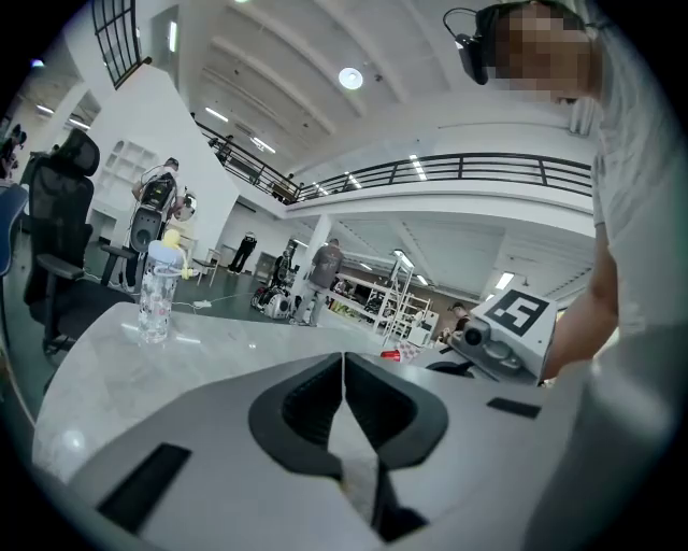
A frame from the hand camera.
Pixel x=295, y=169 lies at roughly 6.38 meters from the camera.
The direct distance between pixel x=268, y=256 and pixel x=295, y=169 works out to 4.10 meters.
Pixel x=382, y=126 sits 3.64 meters from the camera.
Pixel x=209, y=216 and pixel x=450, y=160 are 4.71 meters apart.
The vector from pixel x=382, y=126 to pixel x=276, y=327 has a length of 5.55 meters.
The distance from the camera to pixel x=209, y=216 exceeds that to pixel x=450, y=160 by 0.51 meters.
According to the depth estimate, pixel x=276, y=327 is 0.64 meters from the camera.
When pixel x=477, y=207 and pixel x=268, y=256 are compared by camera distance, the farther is pixel x=268, y=256.
